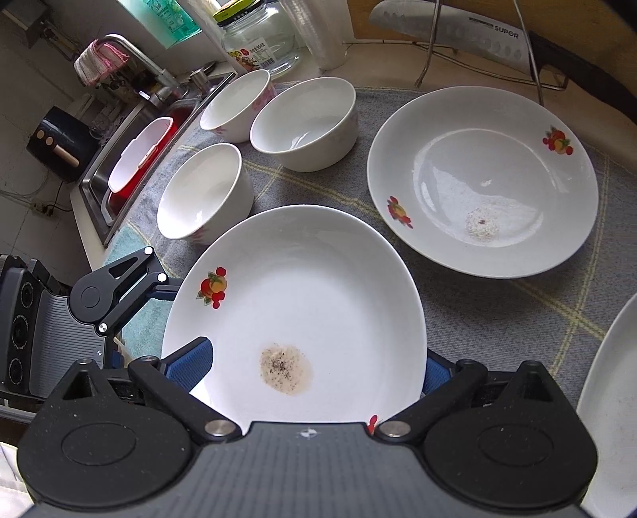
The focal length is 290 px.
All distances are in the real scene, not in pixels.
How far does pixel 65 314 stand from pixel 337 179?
25.3cm

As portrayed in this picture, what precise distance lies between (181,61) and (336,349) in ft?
2.921

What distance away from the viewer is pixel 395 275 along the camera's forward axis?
0.128 m

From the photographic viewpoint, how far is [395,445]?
0.053 m

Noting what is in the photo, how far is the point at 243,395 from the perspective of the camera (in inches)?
6.29

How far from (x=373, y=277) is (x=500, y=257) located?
0.091m

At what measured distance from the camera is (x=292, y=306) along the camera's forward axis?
0.172 metres

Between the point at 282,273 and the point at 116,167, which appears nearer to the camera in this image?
the point at 282,273

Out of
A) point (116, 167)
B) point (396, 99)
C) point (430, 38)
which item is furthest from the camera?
point (116, 167)

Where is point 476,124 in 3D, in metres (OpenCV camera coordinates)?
(0.144, -0.127, 0.202)

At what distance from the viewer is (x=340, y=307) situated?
15.8cm

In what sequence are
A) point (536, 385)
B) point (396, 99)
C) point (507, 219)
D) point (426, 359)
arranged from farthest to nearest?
point (396, 99) → point (507, 219) → point (426, 359) → point (536, 385)

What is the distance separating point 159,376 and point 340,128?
0.699ft

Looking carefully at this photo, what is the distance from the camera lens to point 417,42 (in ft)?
0.738

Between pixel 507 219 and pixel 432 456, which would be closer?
pixel 432 456

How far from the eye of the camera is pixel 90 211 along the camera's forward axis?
578mm

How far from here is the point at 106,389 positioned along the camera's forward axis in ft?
0.214

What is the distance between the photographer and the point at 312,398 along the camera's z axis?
145 millimetres

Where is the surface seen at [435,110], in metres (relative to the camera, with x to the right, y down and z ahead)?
(0.109, -0.140, 0.211)

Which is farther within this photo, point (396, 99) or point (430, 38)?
point (396, 99)

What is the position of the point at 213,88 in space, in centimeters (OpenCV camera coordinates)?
(-19.6, -37.6, 49.9)

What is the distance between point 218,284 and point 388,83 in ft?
0.949

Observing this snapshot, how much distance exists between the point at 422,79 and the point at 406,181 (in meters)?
0.161
